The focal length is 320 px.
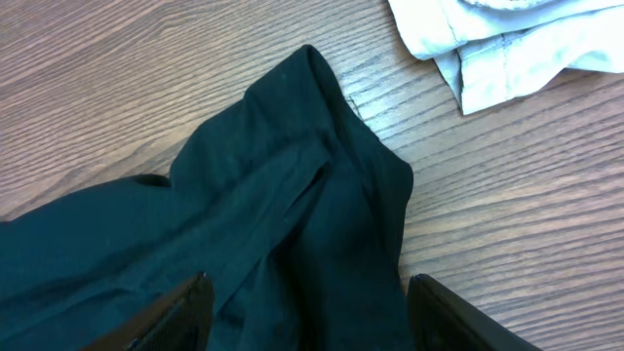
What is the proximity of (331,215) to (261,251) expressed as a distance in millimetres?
57

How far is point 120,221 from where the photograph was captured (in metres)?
0.25

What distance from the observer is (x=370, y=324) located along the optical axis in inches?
8.45

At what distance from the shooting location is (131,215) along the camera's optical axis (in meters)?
0.25

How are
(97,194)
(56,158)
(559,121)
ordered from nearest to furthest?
(559,121) < (97,194) < (56,158)

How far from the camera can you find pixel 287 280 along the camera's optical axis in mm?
233

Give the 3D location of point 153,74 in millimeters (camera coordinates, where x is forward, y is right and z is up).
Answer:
(257, -127, 82)

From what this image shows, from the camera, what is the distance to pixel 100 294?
261mm

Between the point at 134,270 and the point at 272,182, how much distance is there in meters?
0.14

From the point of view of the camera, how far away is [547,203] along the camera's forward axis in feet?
0.68

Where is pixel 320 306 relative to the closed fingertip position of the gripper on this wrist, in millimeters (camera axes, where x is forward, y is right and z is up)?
(128, 8, -59)

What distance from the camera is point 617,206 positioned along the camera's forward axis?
0.658 feet

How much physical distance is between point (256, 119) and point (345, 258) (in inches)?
4.64

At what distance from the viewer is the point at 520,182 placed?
21.0cm

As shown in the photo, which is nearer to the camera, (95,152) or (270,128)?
(270,128)

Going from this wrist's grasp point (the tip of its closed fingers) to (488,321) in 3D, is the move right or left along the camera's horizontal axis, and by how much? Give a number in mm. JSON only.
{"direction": "right", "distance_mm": 37}

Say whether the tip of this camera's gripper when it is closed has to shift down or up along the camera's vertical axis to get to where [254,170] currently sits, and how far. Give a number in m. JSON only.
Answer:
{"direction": "up", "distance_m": 0.038}

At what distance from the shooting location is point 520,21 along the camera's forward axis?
16.1cm

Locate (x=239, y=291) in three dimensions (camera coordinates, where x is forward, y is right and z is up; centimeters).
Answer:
(23.5, -5.2, -8.7)

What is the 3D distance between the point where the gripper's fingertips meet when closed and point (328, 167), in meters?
0.14

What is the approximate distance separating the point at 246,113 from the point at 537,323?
0.25 meters

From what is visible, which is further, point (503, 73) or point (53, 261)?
point (53, 261)

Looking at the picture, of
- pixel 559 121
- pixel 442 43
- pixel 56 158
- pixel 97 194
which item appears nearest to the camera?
pixel 442 43

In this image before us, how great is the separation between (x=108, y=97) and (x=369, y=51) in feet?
0.71

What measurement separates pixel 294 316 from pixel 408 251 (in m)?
0.09

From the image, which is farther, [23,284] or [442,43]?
[23,284]

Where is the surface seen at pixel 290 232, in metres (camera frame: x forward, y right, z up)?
(0.227, -0.014, -0.042)
